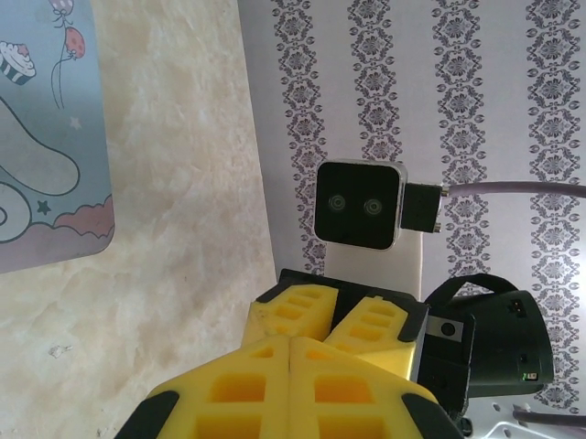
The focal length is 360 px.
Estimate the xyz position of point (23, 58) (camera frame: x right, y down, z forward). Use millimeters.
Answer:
(-101, -63, 136)

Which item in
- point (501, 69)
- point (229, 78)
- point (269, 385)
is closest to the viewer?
point (269, 385)

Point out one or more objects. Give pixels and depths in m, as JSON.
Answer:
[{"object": "wrists", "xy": [284, 311], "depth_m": 0.136}]

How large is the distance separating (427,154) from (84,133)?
57.9 cm

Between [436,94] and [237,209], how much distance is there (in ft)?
1.28

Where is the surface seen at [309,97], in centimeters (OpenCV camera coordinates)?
(4.0, -22.9, 65.7)

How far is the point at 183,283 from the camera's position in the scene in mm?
365

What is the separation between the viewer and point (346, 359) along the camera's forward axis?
7.7 cm

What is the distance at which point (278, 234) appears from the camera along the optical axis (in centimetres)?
71.6

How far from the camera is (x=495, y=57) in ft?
1.88

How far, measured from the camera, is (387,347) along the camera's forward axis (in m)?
0.11

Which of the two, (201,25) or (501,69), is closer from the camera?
(201,25)

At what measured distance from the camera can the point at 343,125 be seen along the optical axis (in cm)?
65.2

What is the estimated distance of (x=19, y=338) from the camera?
201mm

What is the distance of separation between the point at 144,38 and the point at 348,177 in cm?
27.2

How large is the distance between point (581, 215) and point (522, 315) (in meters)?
0.51

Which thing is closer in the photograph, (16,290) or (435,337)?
(435,337)

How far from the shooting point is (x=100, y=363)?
25.3cm
